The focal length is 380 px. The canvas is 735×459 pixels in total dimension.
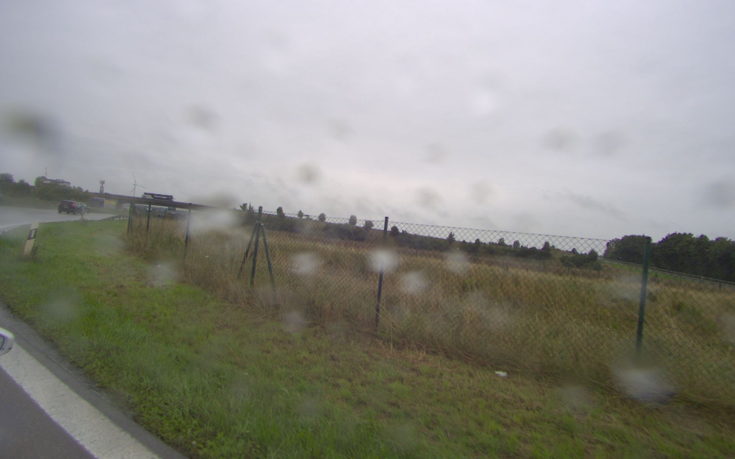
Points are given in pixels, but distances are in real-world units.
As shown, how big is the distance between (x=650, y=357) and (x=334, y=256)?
27.7m

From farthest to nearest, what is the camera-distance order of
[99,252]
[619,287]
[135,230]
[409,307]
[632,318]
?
[619,287] → [632,318] → [135,230] → [99,252] → [409,307]

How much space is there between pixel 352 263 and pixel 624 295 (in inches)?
841

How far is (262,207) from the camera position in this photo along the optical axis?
659 cm

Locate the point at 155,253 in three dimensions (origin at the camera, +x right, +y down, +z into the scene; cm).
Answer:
(-627, 39, 1107)

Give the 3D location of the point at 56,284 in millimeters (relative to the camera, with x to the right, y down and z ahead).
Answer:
(-5477, 760, 6613)

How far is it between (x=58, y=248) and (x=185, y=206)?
6208 millimetres

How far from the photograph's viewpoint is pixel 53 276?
720 cm

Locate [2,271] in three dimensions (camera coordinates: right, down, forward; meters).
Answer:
(-7.01, 0.58, 7.23)

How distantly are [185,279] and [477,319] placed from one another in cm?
654

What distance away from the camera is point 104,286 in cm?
736

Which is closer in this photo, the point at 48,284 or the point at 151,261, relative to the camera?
the point at 48,284

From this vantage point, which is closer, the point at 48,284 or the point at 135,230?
the point at 48,284

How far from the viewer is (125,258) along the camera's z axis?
1098cm

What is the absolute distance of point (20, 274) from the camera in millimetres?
7224

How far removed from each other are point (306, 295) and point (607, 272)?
40874 mm

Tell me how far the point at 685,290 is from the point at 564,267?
11.4m

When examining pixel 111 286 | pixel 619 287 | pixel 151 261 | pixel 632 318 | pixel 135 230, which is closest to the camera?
pixel 111 286

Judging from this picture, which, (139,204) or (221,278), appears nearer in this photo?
(221,278)

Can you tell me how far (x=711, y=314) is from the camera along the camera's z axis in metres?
28.7

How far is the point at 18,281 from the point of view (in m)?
6.58

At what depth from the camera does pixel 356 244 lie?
1607 inches

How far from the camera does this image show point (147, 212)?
12125mm
